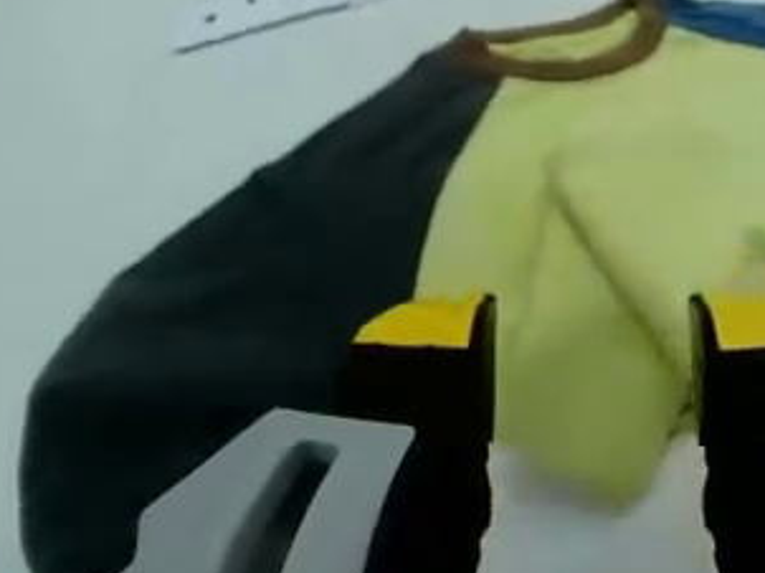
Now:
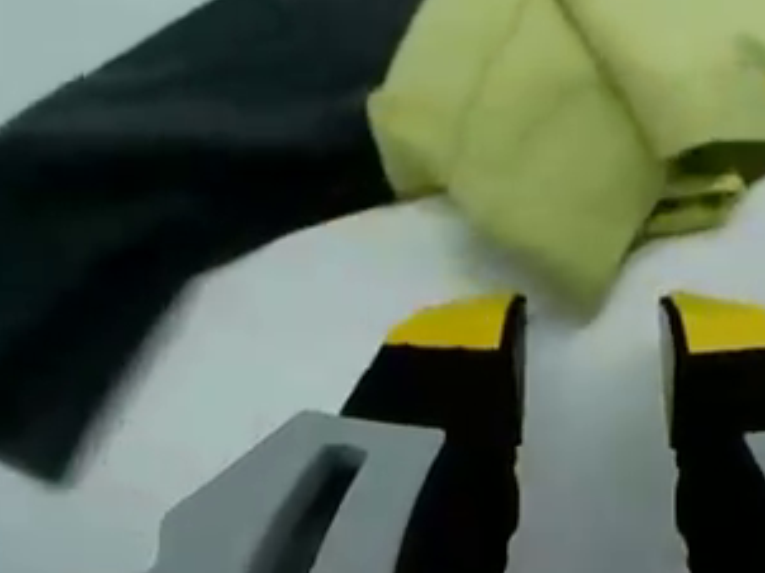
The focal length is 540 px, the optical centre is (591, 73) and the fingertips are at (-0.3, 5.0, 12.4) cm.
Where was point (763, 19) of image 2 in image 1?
out of view
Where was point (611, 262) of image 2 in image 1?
[643, 468]
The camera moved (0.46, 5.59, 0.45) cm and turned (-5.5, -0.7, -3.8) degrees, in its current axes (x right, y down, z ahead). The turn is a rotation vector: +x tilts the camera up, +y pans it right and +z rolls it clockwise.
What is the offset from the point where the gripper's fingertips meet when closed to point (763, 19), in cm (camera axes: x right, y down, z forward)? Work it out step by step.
In image 1: out of view, so can't triangulate
Depth by eye ≈ 19.8 cm
Right of the camera ≈ 6.6 cm
Down from the camera ≈ -2.1 cm
From the fingertips = (right, down, depth) − fingertips = (6.6, -2.1, 19.8) − (-0.3, 5.0, 12.4) = (6.9, -7.1, 7.4) cm
Between the fingers? no
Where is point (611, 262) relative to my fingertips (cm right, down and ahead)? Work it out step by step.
In image 1: (643, 468)
Lens distortion: too large to triangulate
Depth by eye ≈ 13.4 cm
Right of the camera ≈ 0.5 cm
Down from the camera ≈ 4.9 cm
From the fingertips = (right, down, depth) − fingertips = (0.5, 4.9, 13.4) − (-0.3, 5.0, 12.4) = (0.8, -0.1, 1.0) cm
Between the fingers? maybe
